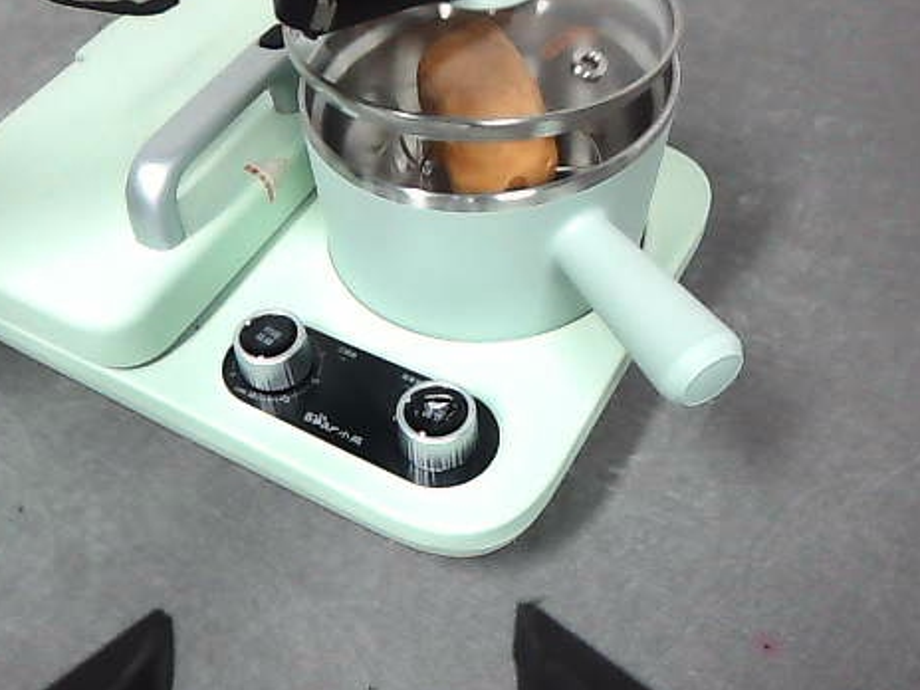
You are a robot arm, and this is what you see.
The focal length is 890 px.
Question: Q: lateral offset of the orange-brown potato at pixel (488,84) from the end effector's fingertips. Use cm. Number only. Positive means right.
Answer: 6.1

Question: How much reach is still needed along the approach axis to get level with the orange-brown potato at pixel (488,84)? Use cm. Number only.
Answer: 28.8

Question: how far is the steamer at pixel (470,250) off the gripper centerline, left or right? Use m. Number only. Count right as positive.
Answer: 0.052

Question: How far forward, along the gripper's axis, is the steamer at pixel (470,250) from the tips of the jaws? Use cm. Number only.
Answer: 24.9

